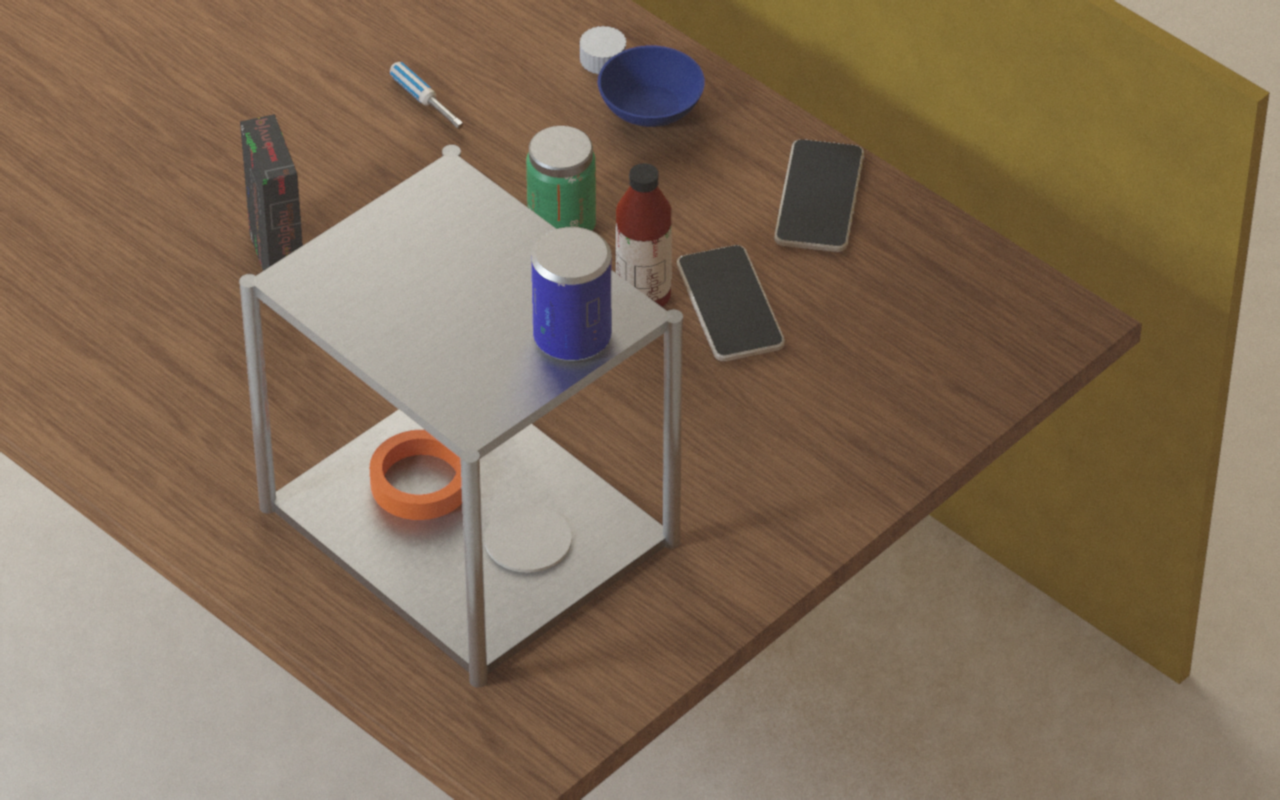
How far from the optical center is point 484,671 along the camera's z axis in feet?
14.439

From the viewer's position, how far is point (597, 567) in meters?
4.502

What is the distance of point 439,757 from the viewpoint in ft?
14.287

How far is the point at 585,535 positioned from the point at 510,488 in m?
0.098

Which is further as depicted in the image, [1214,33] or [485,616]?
[1214,33]

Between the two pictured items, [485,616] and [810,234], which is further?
[810,234]

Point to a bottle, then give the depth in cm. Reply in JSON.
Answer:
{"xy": [645, 235], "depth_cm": 468.3}

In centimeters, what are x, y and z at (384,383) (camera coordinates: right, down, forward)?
(-23.8, -1.5, 425.0)

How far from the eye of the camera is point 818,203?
15.960 ft

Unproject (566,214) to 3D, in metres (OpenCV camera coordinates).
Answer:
(-0.077, -0.195, 4.795)

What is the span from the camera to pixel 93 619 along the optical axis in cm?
540.2

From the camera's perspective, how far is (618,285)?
433.9 centimetres

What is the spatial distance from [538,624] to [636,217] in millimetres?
472

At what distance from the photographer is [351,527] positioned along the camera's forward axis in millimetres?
4538

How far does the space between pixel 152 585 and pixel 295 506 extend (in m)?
0.920

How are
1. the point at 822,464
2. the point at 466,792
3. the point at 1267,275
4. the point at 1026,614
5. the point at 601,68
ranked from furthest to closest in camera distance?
the point at 1267,275 > the point at 1026,614 > the point at 601,68 > the point at 822,464 > the point at 466,792

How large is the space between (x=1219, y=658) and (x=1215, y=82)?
0.923 metres

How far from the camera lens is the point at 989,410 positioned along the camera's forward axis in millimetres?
4668
